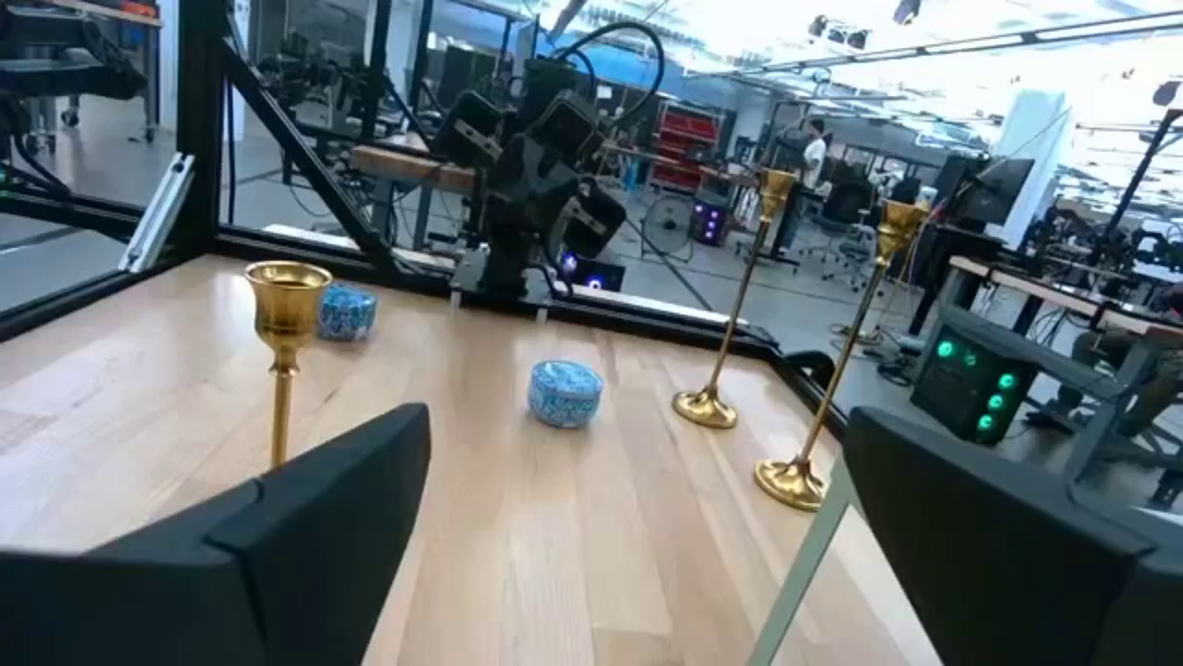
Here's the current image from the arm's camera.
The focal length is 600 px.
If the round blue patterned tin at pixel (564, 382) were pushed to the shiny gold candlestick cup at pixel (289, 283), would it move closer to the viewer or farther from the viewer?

closer

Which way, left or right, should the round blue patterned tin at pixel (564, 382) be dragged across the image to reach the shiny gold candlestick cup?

left

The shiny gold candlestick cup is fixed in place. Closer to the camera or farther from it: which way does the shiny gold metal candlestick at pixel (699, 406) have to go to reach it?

closer

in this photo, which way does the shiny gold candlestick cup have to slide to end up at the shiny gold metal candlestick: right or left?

right

